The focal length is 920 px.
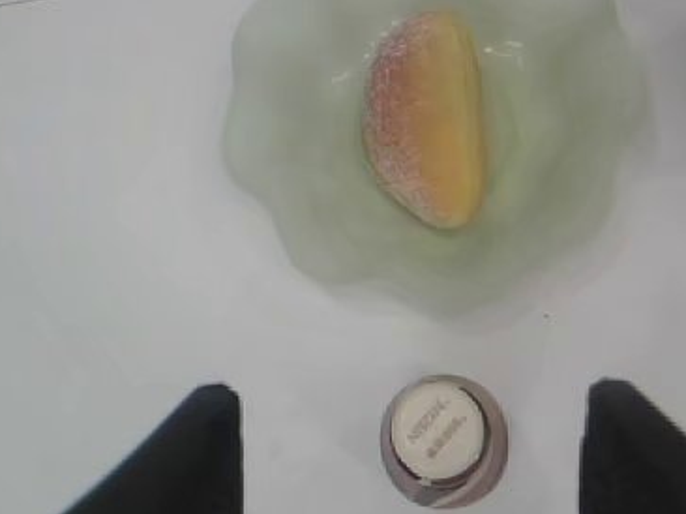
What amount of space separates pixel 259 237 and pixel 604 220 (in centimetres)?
19.0

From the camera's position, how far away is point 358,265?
1.534ft

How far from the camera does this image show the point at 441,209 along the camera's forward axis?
46.5cm

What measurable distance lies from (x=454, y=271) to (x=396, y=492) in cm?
11.6

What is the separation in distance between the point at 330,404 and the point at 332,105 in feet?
0.55

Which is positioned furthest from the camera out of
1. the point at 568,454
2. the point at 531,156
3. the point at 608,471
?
the point at 531,156

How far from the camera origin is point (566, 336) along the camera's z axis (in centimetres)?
48.4

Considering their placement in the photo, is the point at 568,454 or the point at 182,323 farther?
the point at 182,323

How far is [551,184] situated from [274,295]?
0.16 meters

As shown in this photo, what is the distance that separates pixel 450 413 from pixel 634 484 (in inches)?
8.88

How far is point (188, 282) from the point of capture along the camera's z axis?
0.52m

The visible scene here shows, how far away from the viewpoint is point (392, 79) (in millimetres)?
463

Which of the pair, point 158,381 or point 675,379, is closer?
point 675,379

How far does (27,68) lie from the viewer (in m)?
0.57

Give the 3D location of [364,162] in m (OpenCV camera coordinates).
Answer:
(0.012, -0.053, 0.514)

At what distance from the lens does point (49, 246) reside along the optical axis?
537 mm

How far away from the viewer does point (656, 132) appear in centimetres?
50.5

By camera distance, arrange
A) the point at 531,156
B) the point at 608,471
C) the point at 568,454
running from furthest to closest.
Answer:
the point at 531,156 > the point at 568,454 > the point at 608,471

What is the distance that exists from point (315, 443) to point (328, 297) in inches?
3.05

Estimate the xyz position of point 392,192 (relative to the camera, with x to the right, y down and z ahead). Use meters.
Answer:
(0.026, -0.034, 0.480)

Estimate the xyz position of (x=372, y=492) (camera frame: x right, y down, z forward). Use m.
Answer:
(0.015, 0.120, 0.479)

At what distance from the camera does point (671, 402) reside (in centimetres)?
46.9

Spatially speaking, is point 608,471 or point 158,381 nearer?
point 608,471
